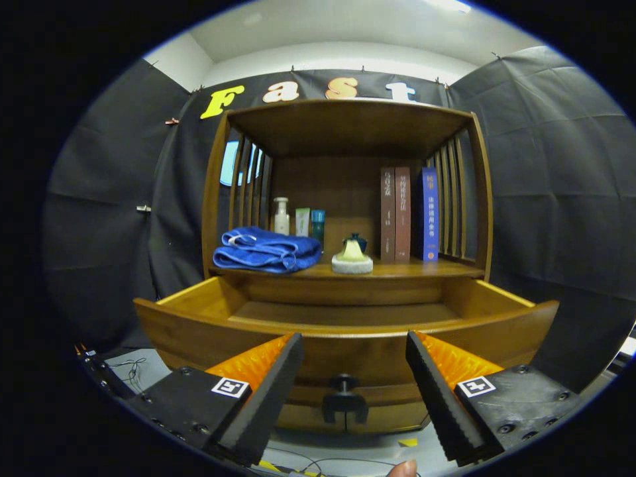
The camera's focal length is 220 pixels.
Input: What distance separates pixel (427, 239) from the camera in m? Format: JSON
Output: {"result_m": 0.479}
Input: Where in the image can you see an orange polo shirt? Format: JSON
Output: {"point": null}
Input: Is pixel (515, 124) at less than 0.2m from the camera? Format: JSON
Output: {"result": false}
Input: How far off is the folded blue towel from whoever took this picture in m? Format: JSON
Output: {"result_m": 0.377}
